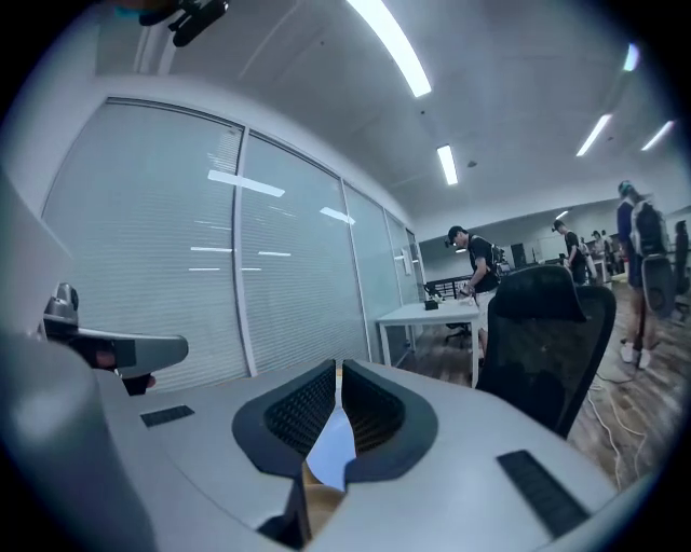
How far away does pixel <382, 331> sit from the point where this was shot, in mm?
1664 millimeters
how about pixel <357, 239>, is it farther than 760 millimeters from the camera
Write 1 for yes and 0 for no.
1
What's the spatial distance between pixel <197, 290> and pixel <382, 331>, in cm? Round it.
161 centimeters
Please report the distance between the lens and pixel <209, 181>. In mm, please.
660 millimeters
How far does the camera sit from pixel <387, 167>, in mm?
2776 millimeters
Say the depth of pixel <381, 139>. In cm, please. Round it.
210 centimeters
